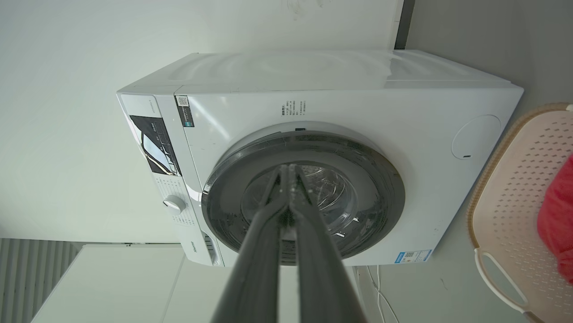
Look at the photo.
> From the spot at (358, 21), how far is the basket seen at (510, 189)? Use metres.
0.811 m
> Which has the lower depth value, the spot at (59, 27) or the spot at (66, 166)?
The spot at (59, 27)
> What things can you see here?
A front-loading washing machine, a laundry basket with something red in it, white cords, a wall, a floor and a dark gripper.
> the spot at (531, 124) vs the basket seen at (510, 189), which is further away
The basket seen at (510, 189)
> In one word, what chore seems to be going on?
Laundry
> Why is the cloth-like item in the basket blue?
It isn't blue; it's red.
